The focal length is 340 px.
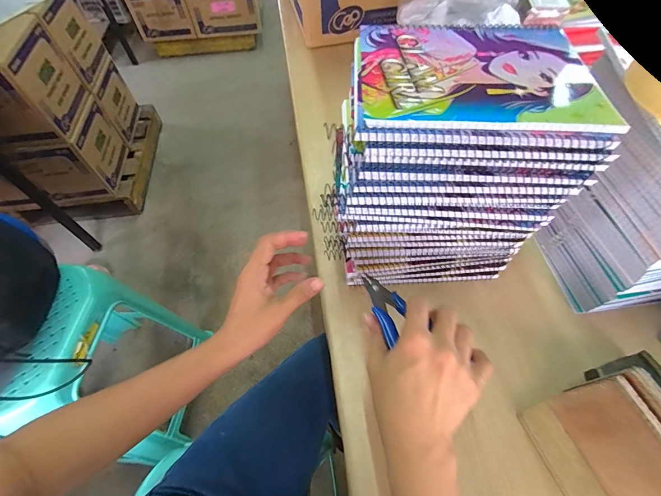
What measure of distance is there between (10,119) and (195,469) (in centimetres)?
147.4

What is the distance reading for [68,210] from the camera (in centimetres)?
172.5

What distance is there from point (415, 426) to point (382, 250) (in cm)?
18.0

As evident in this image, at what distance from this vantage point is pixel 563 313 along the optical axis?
0.407 metres

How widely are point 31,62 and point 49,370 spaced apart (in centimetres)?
120.7

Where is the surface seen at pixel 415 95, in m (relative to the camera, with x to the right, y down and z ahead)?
(0.068, -0.122, 0.269)

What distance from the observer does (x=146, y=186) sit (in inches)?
70.40

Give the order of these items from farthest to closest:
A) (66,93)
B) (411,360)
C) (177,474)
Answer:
(66,93)
(177,474)
(411,360)

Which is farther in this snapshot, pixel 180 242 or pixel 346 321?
pixel 180 242

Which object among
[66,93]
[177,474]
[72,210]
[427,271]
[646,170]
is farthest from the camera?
[72,210]

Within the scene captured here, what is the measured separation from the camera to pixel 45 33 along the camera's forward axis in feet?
4.344

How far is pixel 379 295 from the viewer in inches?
12.82

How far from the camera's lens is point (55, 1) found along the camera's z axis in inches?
55.41

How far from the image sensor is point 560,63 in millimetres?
298

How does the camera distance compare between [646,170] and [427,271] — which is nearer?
[646,170]

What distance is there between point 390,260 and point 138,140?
202.0cm

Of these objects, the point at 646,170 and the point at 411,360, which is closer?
the point at 411,360

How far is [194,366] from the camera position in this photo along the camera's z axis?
321 mm

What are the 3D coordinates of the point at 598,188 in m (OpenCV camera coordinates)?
(0.292, -0.065, 0.367)

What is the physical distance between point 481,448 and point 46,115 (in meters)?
1.700

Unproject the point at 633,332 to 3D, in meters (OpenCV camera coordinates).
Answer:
(0.360, 0.100, 0.400)

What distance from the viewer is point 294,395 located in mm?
556

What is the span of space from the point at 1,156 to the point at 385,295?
1.799 meters
